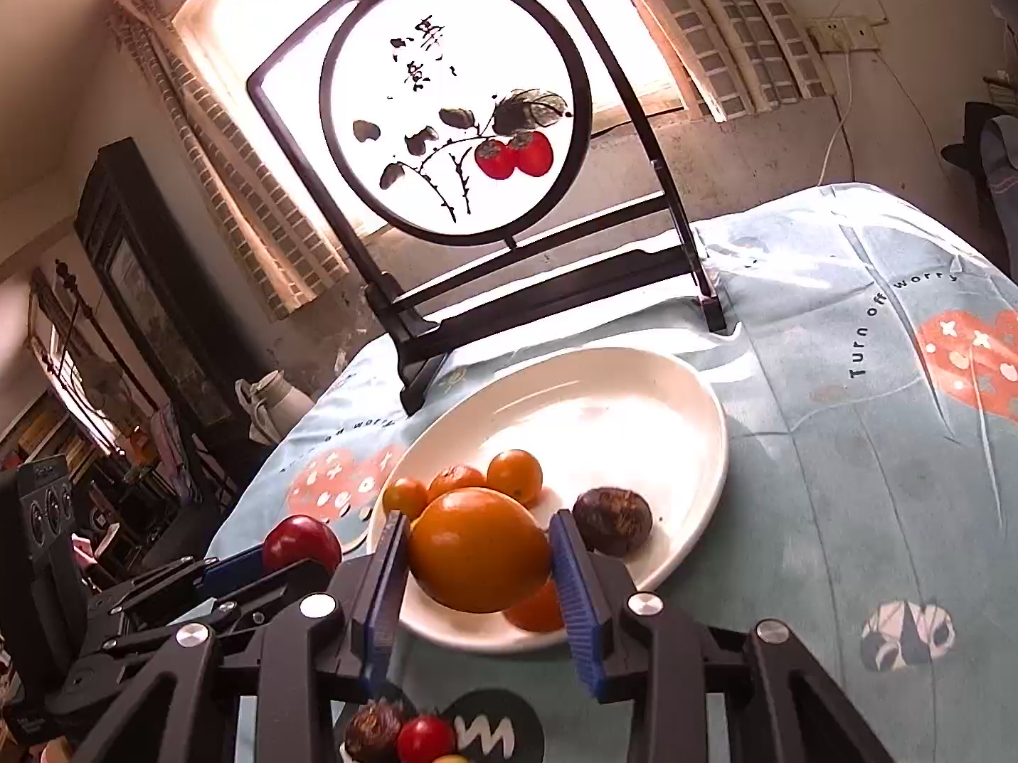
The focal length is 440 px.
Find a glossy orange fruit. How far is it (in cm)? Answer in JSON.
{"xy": [459, 476], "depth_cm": 29.2}
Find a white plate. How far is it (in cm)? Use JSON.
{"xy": [605, 414], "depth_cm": 32.5}
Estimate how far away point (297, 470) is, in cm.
50.4
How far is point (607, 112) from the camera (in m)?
0.785
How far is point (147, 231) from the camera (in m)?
1.162
